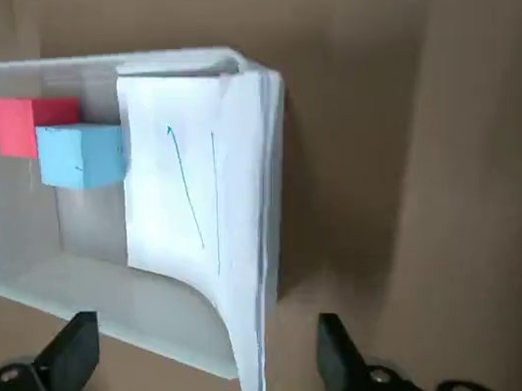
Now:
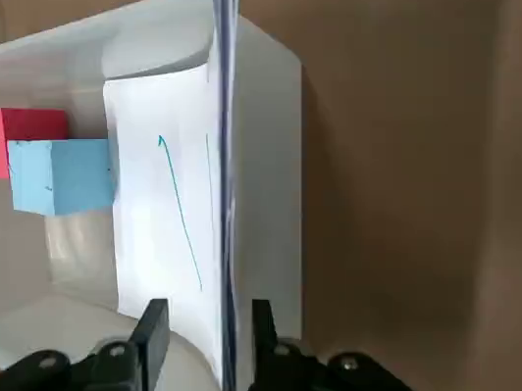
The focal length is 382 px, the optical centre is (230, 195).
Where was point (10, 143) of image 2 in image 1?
[38, 129]
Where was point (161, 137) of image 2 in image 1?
[169, 128]
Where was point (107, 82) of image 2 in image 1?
[120, 79]
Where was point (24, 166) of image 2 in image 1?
[54, 149]
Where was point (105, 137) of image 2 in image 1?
[118, 124]
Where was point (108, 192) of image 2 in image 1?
[120, 170]
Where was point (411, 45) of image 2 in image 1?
[361, 77]
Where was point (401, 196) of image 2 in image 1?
[350, 180]
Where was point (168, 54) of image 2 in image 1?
[181, 66]
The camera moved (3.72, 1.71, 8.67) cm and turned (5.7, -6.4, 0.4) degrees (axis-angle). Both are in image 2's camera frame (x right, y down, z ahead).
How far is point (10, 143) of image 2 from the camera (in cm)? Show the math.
Same point in image 1: (38, 129)
Lens distortion: small
Corrected for the turn = (38, 129) rotated by (-5.7, 6.4, -0.4) degrees = (90, 171)
Disparity in x = 90 − 10 = 80 px
Pixels from centre = 90 − 230 = -140 px
Depth = (focal length × move right − pixels from centre × move ahead) / disparity = (382 × 3.72 − (-140) × 8.67) / 80 = (1421.04 − (-1213.8)) / 80 = 2634.84 / 80 = 32.9 cm
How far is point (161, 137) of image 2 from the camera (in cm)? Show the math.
Same point in image 1: (169, 128)
Lens distortion: small
Corrected for the turn = (169, 128) rotated by (-5.7, 6.4, -0.4) degrees = (212, 167)
Disparity in x = 212 − 161 = 51 px
Pixels from centre = 212 − 230 = -18 px
Depth = (focal length × move right − pixels from centre × move ahead) / disparity = (382 × 3.72 − (-18) × 8.67) / 51 = (1421.04 − (-156.06)) / 51 = 1577.1 / 51 = 30.9 cm
